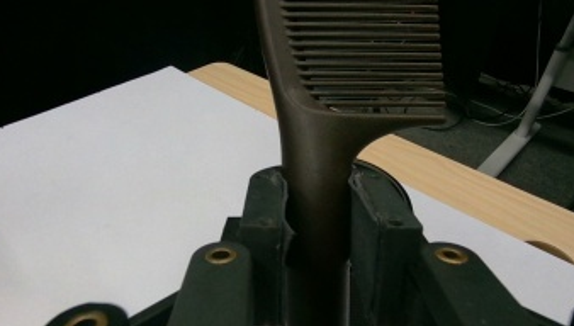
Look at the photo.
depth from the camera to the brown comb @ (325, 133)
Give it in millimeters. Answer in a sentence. Its depth is about 95 mm.
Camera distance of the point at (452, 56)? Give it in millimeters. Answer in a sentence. The depth is 1568 mm.
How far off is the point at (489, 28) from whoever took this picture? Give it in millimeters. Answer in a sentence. It's about 1389 mm away.
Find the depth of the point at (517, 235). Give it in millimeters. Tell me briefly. Maybe 337 mm.
